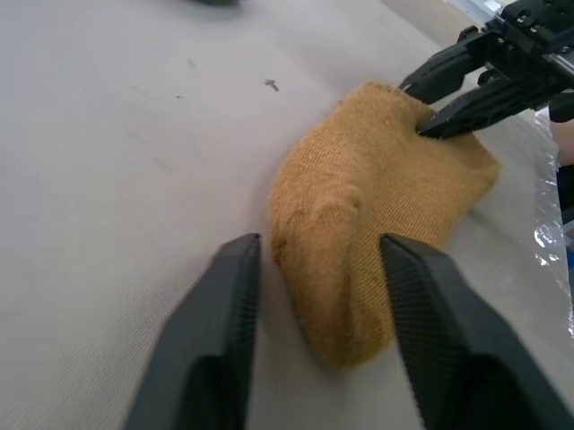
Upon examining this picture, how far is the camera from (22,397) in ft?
0.21

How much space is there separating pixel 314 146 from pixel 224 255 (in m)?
0.07

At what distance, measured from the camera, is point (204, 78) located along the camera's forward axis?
0.490ft

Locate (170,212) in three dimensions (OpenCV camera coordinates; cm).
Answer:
(-3.4, -0.1, 10.2)

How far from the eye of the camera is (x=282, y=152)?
0.13 meters

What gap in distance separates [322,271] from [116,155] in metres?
0.07

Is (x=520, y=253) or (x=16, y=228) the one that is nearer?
(x=16, y=228)

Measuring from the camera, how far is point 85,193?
0.313 feet

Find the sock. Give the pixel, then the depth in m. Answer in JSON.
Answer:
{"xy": [378, 205], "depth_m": 0.150}

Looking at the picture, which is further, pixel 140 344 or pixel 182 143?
pixel 182 143

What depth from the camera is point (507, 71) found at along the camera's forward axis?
198mm

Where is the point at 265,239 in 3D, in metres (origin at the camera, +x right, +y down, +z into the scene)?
(-0.007, 0.007, 0.111)

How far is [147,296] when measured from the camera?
8.5 centimetres

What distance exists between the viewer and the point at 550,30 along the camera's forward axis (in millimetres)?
175

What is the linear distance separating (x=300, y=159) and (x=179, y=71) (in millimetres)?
63

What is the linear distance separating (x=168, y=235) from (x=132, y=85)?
0.217 feet

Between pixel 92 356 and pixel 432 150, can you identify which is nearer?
pixel 92 356

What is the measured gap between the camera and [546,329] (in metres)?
0.15
